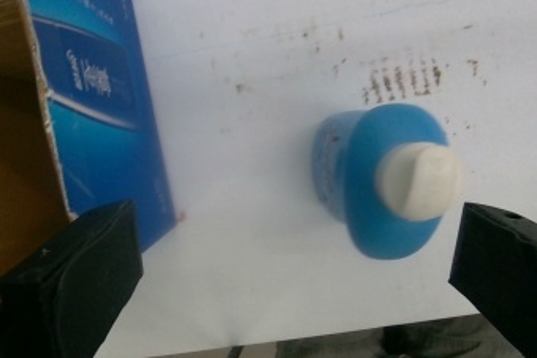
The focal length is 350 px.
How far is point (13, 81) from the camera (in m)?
0.28
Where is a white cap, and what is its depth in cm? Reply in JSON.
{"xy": [418, 173], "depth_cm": 13.2}
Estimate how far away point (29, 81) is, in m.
0.29
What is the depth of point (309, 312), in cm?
35.1
